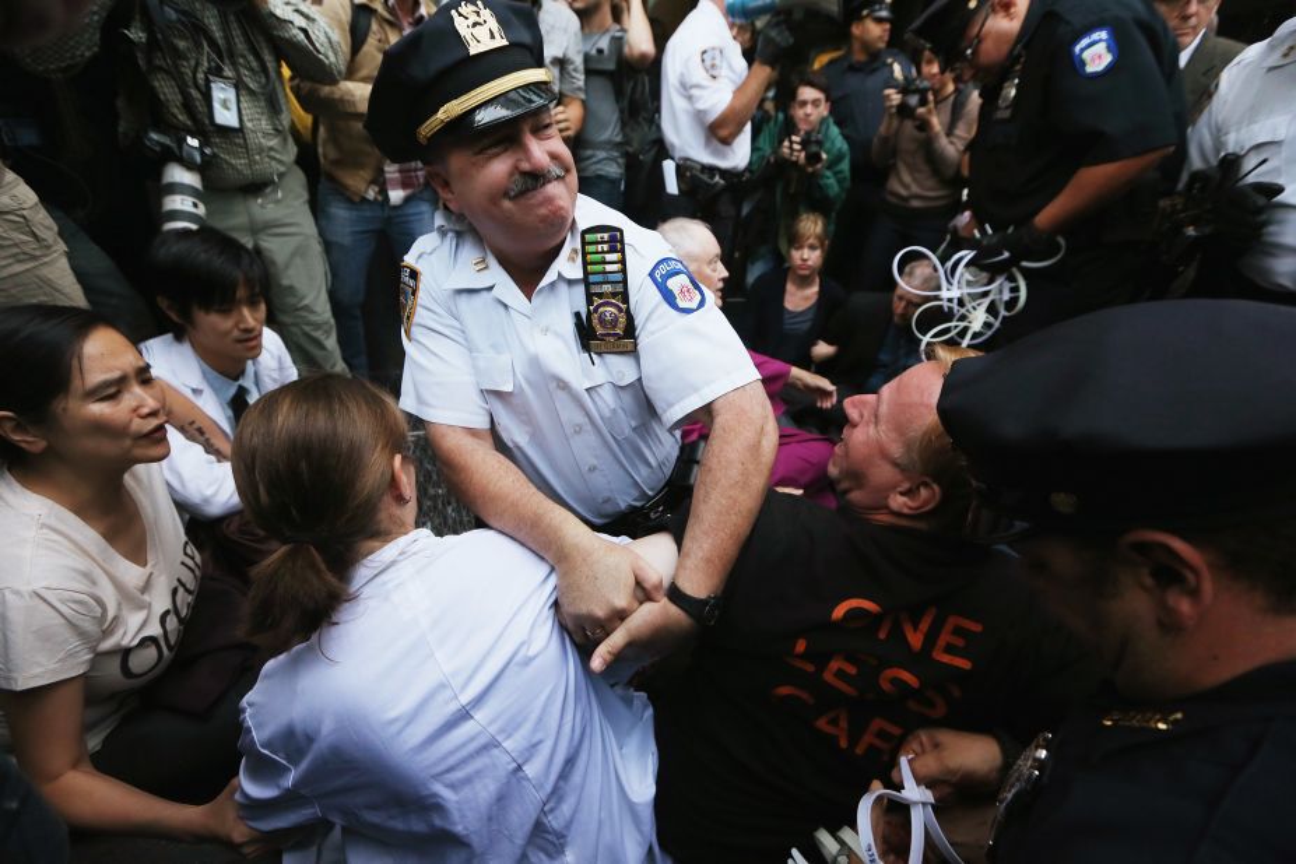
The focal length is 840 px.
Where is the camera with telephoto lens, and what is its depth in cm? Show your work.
Position in the image: (179, 176)
Endpoints: (172, 133), (188, 229)
Size in pixels = sqrt((188 - 172)**2 + (229 - 133)**2) = 97 px
Real size ~ 23.0 cm
Depth = focal length * real size / size in pixels = 840 * 23.0 / 97 = 199.2 cm
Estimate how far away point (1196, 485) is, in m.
0.708
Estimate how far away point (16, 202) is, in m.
1.680
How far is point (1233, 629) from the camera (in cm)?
73.7
